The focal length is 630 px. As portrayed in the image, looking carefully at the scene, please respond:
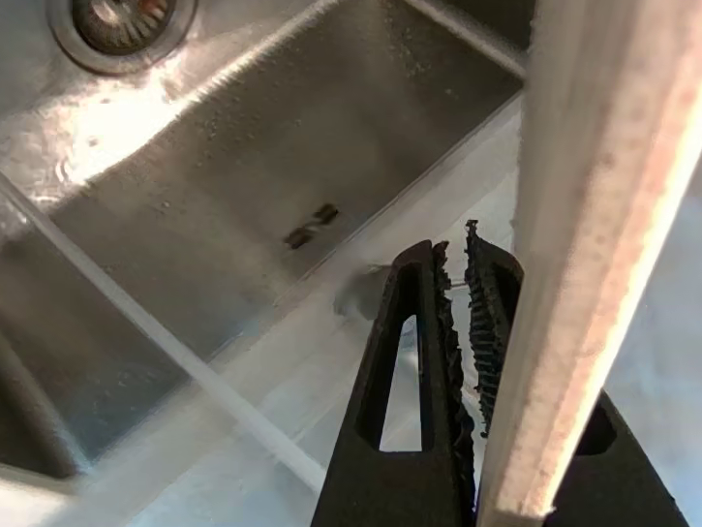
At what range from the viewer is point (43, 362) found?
48.4 centimetres

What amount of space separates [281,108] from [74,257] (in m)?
0.215

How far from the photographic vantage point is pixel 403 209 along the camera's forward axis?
521mm

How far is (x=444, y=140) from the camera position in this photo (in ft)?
1.797

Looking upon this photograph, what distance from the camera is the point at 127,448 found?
1.487 ft

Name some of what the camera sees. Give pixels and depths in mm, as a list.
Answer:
- steel sink basin (214,155): 549 mm

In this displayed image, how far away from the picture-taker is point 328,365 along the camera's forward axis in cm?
54.4

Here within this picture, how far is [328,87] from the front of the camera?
1.878 feet

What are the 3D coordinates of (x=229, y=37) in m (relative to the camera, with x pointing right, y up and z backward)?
(-0.106, 0.197, -0.558)

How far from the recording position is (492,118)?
21.74 inches

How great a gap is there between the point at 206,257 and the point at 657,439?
41.0cm

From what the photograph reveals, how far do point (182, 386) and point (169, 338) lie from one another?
40 millimetres

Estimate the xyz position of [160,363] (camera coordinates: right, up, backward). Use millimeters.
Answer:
(-145, -77, -480)

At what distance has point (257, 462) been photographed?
522 mm

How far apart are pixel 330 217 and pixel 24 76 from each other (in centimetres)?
24.2
